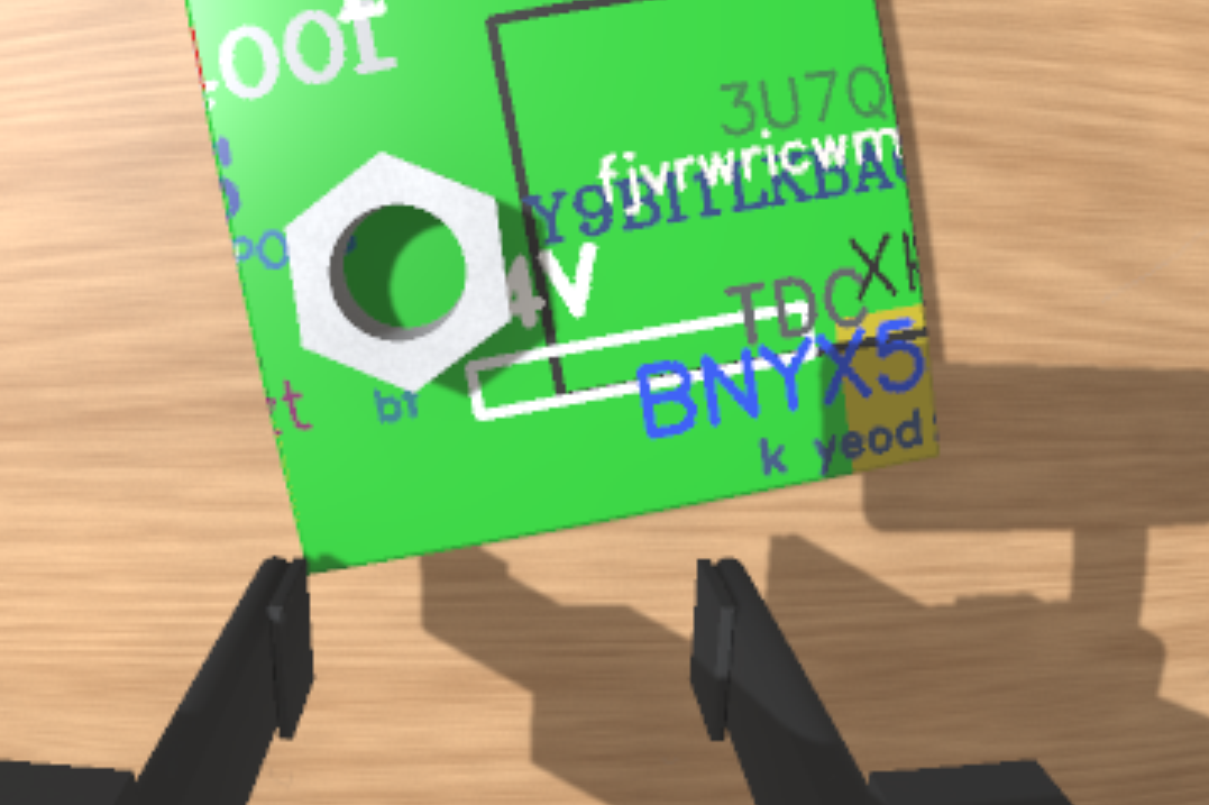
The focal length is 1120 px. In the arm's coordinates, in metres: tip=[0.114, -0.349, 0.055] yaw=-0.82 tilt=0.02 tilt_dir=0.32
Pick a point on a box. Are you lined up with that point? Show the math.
Box: at (614, 159)
Where the gripper would land: (500, 528)
Gap right in the image ≈ 0.016 m
Gap up in the image ≈ 0.062 m
Image right, in the arm's axes = (cos(yaw), sin(yaw)) = (cos(-0.82), sin(-0.82)) = (0.682, -0.731)
Image up, in the arm's axes = (-sin(yaw), cos(yaw)) = (0.731, 0.682)
Move = gap right · image right + gap up · image up = 0.016 · (0.682, -0.731) + 0.062 · (0.731, 0.682) = (0.056, 0.031) m
New position = tip + move = (0.114, -0.349) + (0.056, 0.031) = (0.170, -0.318) m
Length of the move = √(0.056² + 0.031²) = 0.064 m
Lined up (within 0.02 m)? 0.064 ≥ 0.02, so no
